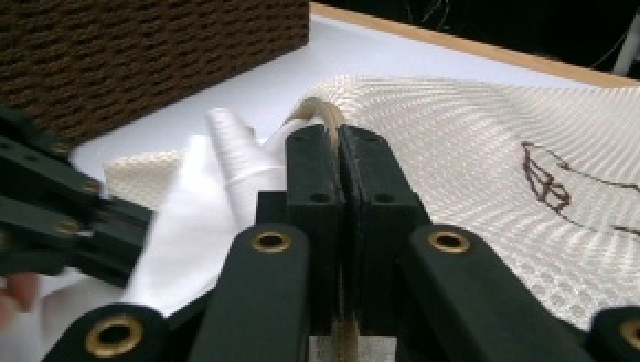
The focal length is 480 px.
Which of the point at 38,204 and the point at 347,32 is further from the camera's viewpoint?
the point at 347,32

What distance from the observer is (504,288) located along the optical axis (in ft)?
0.211

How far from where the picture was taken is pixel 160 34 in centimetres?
35.2

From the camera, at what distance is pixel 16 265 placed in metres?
0.149

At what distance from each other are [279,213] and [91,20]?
0.286m

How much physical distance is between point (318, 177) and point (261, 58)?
0.382 m

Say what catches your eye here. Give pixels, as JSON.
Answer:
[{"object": "cloth", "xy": [210, 182]}]

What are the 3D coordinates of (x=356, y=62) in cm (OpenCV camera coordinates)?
(3.5, -11.5, 46.4)

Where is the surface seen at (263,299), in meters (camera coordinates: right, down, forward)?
(-0.007, 0.015, 0.062)

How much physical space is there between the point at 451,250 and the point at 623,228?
24.6cm

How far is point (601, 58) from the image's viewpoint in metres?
1.534

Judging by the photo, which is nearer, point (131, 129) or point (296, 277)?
point (296, 277)

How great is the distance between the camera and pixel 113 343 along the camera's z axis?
5.8cm

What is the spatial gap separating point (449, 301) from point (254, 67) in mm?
414

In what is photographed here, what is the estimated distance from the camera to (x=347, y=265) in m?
0.088

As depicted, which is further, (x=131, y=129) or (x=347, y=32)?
(x=347, y=32)

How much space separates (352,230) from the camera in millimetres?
85

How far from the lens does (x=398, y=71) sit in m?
0.451
